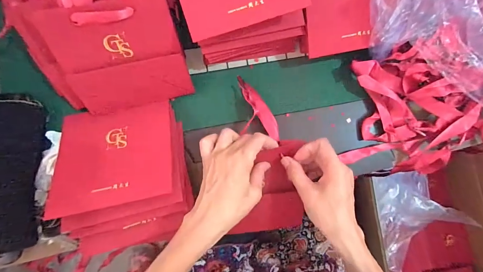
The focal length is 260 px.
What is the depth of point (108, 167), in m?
0.329
